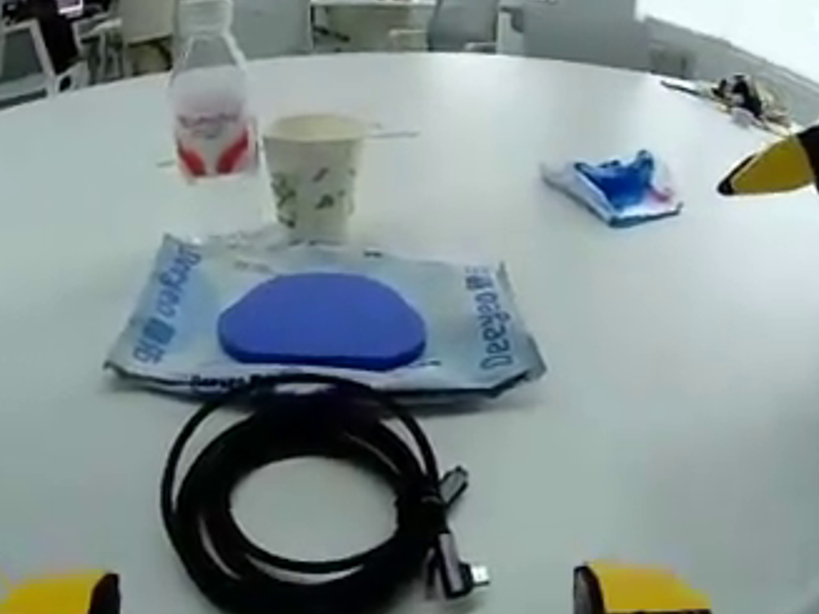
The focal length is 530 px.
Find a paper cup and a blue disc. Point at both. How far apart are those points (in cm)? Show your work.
Paper cup: at (311, 179), depth ≈ 33.1 cm
Blue disc: at (324, 322), depth ≈ 28.2 cm
Offset in the image plane ≈ 9.5 cm
Depth offset = 33.1 − 28.2 = 4.9 cm
Distance = √(offset in the image plane² + depth offset²) = √(9.5² + 4.9²) = 10.7 cm
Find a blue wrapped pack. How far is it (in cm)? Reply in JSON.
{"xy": [617, 189], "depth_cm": 44.3}
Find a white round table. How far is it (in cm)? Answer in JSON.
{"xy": [732, 399], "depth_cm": 25.2}
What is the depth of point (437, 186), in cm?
45.6
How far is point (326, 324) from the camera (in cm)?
28.0
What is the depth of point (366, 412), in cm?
23.3
